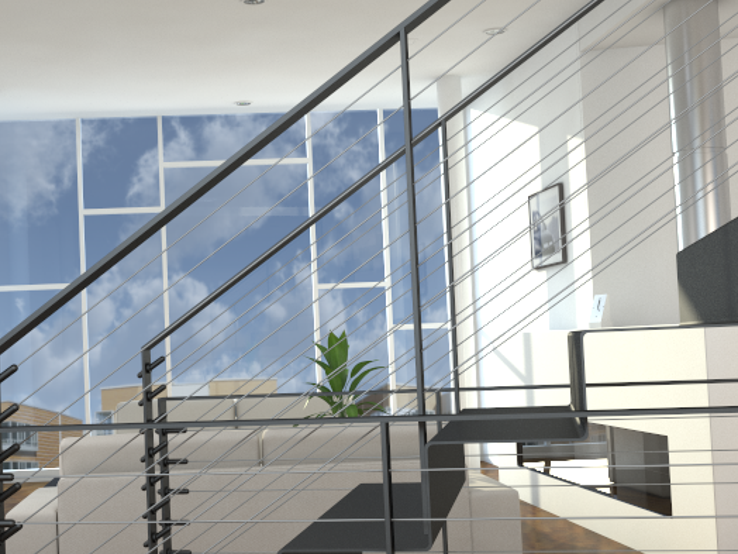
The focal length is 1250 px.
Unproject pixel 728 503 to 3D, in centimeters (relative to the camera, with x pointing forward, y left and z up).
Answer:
(413, -115, -73)

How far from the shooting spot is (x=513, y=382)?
6.46 m

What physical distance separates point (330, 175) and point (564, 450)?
11.0 ft

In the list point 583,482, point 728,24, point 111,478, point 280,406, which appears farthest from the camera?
point 280,406

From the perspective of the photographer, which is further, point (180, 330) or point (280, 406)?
point (180, 330)

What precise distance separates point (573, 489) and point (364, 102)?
11.6ft

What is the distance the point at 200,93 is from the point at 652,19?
3.06 metres

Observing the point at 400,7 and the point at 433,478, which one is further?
the point at 400,7

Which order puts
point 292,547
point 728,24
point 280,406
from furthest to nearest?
point 280,406 > point 728,24 > point 292,547

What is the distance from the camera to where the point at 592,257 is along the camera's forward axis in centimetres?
617

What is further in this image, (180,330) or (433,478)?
(180,330)

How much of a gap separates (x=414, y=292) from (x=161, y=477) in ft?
3.92

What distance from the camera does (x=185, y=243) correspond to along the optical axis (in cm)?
833

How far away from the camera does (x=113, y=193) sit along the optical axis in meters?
8.27

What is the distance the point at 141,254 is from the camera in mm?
8281

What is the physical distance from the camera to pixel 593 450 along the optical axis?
5.34 meters

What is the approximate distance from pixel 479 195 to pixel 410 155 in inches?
250

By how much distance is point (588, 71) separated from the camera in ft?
20.4

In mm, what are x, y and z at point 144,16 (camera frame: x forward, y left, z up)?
(5829, 1061, 1231)

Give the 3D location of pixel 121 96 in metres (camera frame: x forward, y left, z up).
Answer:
(7.62, 1.53, 1.12)

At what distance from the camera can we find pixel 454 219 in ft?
24.7

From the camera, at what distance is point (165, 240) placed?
828 cm

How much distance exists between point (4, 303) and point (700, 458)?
5.27 m
